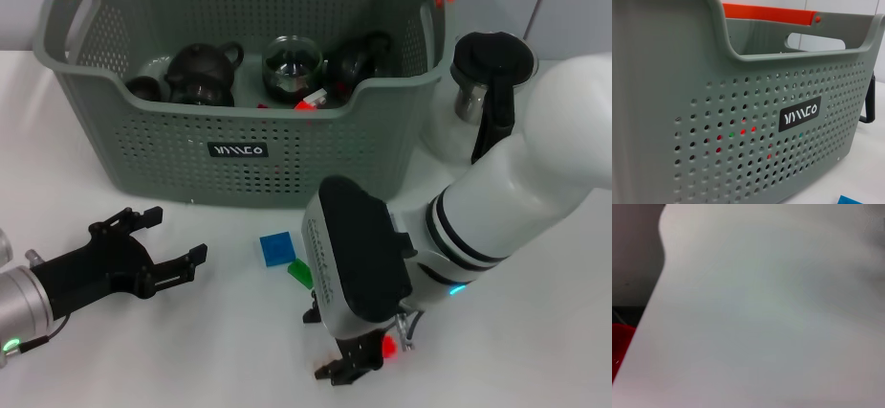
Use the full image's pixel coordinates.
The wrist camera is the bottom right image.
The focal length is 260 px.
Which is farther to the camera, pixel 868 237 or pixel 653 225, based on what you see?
pixel 653 225

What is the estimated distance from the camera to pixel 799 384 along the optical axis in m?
0.204

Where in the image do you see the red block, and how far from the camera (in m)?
(620,346), 0.678 m

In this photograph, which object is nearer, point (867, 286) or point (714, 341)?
point (714, 341)

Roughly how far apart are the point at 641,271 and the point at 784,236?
587 mm

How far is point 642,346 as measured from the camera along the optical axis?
207mm

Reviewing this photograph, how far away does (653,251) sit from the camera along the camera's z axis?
0.658 metres

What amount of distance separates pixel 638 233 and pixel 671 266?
42.7cm

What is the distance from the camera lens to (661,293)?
0.227m

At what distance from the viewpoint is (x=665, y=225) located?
10.14 inches

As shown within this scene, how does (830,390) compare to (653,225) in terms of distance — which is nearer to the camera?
(830,390)

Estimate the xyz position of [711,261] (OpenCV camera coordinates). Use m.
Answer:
(-0.038, -0.043, 0.245)

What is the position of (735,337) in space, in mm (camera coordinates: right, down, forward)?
(-14, 26, 216)

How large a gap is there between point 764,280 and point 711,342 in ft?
0.249

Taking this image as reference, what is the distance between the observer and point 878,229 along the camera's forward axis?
0.896ft

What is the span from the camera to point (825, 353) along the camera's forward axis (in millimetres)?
215

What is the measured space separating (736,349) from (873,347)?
0.116m

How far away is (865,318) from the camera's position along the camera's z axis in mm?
231
